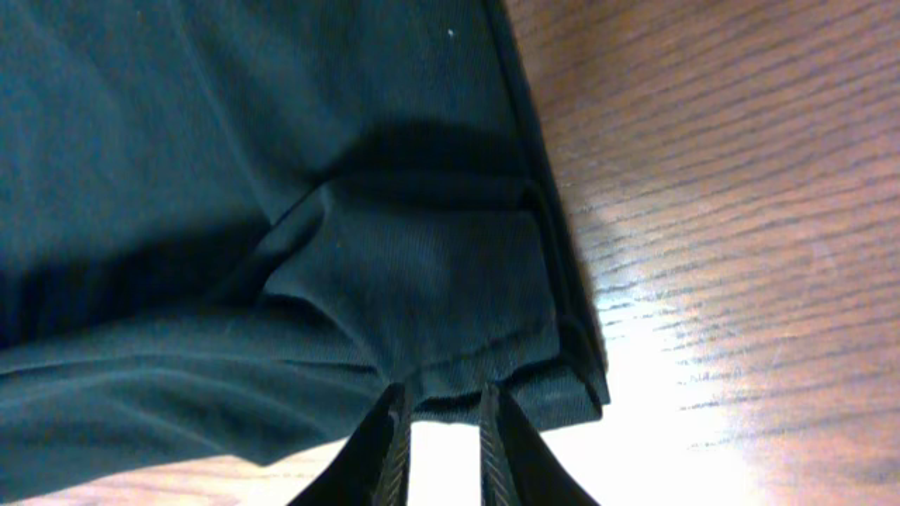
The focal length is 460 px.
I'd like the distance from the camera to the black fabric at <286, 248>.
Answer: 0.150 meters
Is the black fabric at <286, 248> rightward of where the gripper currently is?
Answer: No
